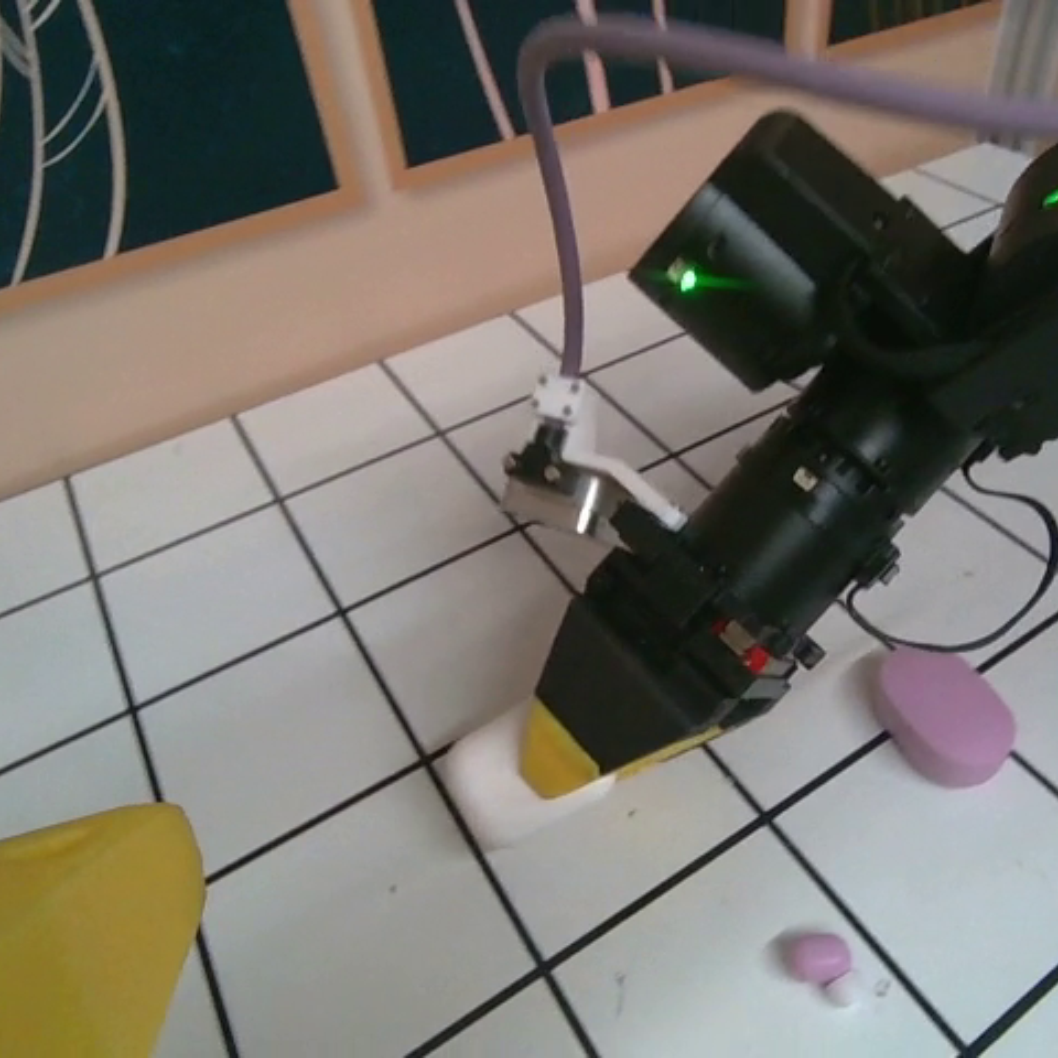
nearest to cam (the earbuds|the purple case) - The earbuds.
